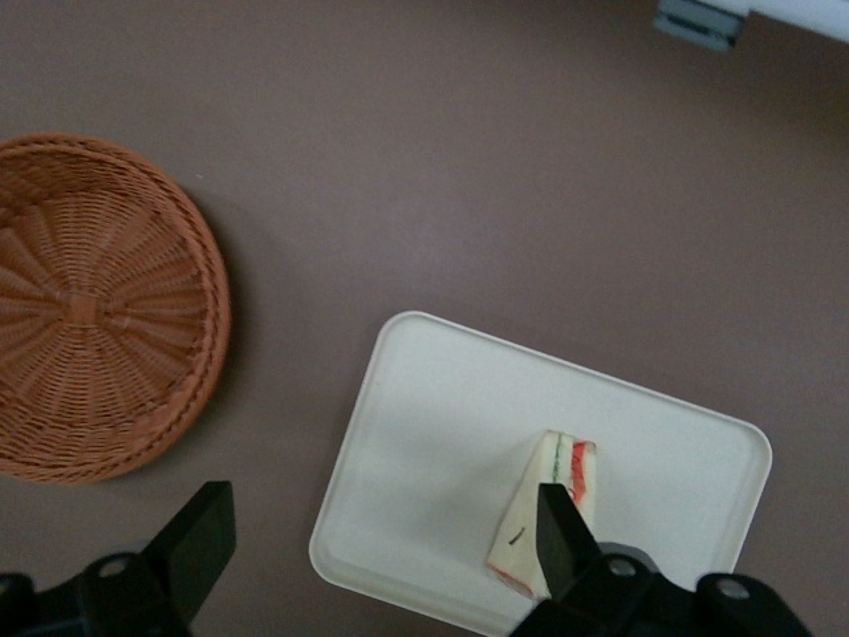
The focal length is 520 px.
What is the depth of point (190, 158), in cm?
47.6
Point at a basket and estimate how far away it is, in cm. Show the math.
Location: (93, 304)
Endpoints: (116, 147), (116, 475)
Apparent size = 475 - 147 = 328 px
Physical size ≈ 27.2 cm
Distance from the camera = focal length · physical size / apparent size = 520 · 27.2 / 328 = 43.1 cm
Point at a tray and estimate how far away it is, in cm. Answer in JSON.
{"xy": [438, 397], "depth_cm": 47.6}
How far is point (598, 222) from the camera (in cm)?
47.3
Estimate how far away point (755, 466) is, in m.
0.474
